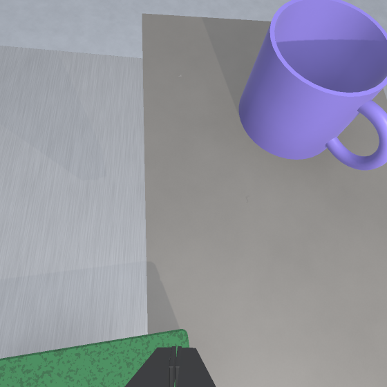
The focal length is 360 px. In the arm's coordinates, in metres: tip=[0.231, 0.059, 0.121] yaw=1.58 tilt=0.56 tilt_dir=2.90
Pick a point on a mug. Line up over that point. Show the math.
Mug: at (327, 61)
Where the gripper would land: (169, 354)
Offset right in the image ≈ 0.117 m
Offset up in the image ≈ 0.213 m
Image right, in the arm's axes = (cos(yaw), sin(yaw)) = (cos(1.58), sin(1.58)) = (-0.009, 1.000)
Image up, in the arm's axes = (-sin(yaw), cos(yaw)) = (-1.000, -0.009)
Move = offset right * image right + offset up * image up = 0.117 * (-0.009, 1.000) + 0.213 * (-1.000, -0.009) = (-0.214, 0.115) m
Target = tip + move = (0.231, 0.059) + (-0.214, 0.115) = (0.017, 0.174) m
Length of the move = sqrt((-0.214)^2 + 0.115^2) = 0.243 m
Already lined up (within 0.02 m)? 0.243 >= 0.02, so no
